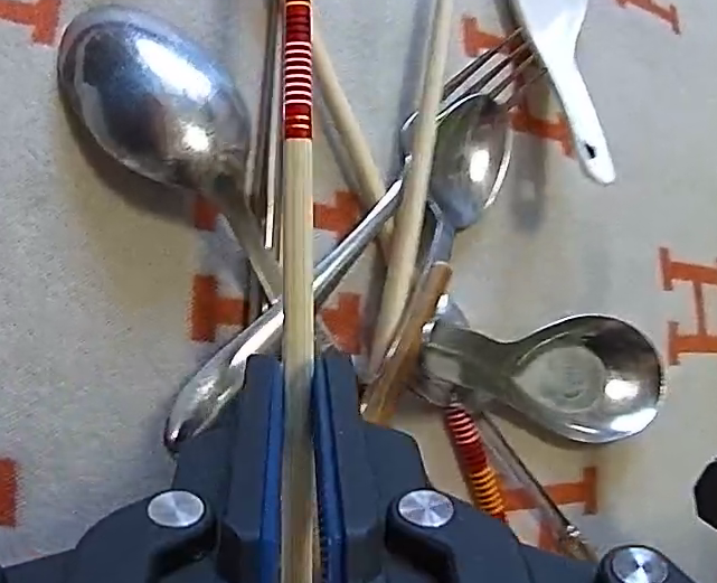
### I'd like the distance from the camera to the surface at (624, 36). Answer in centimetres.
26.2 centimetres

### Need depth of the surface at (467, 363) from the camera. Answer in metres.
0.186 metres

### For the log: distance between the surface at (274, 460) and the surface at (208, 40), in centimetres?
12.9 centimetres

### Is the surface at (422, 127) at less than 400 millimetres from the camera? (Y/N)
Y

